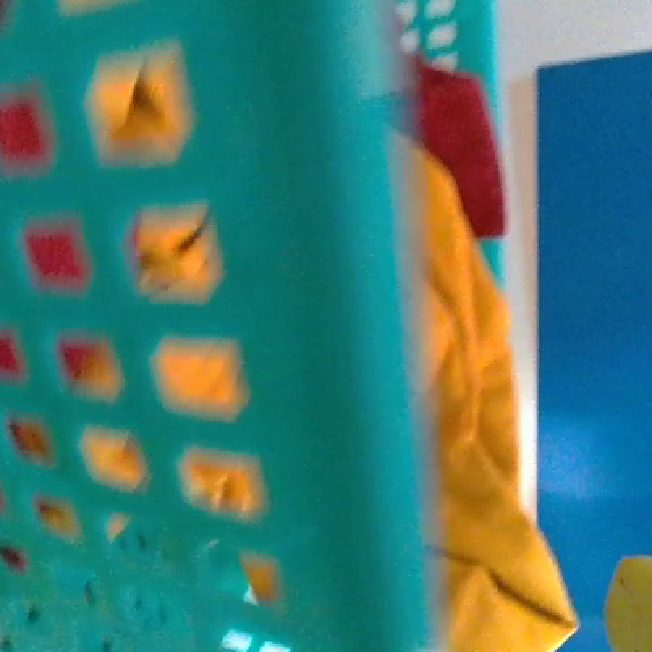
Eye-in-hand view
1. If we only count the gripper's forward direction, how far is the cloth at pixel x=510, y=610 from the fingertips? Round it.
9 cm.
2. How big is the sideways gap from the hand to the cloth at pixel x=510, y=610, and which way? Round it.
8 cm right.
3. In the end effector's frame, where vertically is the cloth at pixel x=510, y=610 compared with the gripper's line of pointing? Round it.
10 cm down.
